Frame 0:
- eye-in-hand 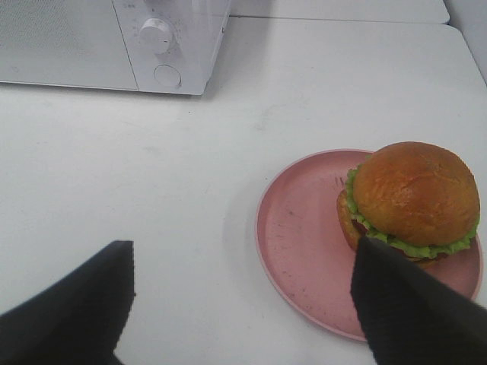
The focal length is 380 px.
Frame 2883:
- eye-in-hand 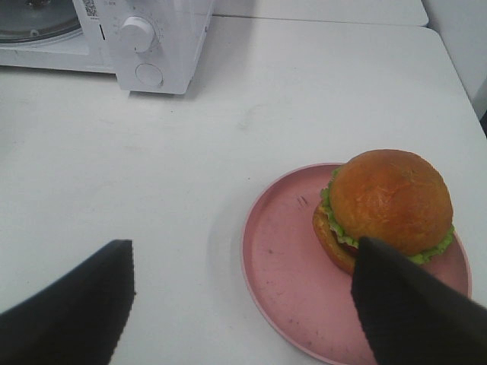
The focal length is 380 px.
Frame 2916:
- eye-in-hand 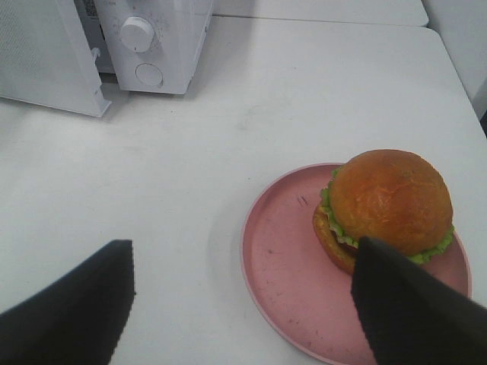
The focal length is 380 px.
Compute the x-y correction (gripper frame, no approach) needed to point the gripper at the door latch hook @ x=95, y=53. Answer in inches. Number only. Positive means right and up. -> -7.0, 1.4
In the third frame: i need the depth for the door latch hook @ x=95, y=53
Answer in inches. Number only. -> 18.9
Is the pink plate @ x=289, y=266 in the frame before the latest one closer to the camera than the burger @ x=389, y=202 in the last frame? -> No.
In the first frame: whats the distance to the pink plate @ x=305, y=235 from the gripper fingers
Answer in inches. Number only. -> 11.5
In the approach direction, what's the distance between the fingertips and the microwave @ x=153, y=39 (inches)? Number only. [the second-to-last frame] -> 14.9
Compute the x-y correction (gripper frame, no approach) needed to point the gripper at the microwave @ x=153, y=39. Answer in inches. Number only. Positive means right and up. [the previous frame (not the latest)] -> -3.9, 2.1
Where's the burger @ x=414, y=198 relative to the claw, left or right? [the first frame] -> right
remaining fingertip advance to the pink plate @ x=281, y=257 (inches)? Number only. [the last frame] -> 8.6
